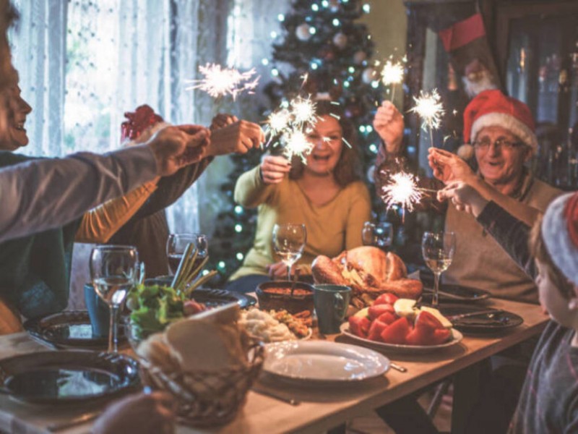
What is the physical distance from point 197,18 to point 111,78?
0.90 meters

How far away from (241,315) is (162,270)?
127 cm

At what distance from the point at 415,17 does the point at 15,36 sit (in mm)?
2474

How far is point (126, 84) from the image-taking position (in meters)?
4.18

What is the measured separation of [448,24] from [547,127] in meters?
0.92

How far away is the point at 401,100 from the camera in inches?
196

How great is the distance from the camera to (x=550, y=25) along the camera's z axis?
14.1 ft

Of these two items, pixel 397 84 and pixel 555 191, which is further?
pixel 397 84

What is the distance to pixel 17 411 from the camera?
1197mm

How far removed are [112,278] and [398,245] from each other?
3256 millimetres

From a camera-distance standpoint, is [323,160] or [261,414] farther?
[323,160]

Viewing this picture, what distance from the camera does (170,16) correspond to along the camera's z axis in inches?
176

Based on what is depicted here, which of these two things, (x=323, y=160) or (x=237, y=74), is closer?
(x=237, y=74)

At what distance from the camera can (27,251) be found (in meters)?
2.10

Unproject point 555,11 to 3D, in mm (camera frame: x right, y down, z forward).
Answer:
(1606, -1232, 4258)

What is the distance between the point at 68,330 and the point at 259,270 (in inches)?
68.2

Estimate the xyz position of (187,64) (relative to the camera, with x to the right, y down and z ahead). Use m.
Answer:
(-0.66, -0.98, 4.58)

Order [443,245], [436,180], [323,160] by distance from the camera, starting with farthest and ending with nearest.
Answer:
[323,160], [436,180], [443,245]

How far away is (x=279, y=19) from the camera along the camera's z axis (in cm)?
471

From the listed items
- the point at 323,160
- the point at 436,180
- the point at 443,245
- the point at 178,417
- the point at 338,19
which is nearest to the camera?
the point at 178,417

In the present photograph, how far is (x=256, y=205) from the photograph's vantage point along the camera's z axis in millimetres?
3418

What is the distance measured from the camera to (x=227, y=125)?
2229mm

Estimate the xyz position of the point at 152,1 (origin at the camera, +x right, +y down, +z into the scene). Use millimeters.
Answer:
(-836, -1318, 4324)
